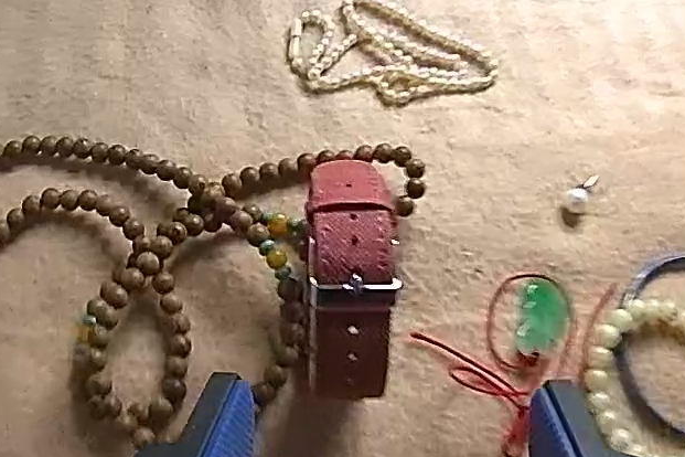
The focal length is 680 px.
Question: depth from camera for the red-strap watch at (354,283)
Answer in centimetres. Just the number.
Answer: 15.3

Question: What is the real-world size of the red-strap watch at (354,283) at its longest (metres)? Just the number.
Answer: 0.061

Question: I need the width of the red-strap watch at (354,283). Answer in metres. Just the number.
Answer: 0.021

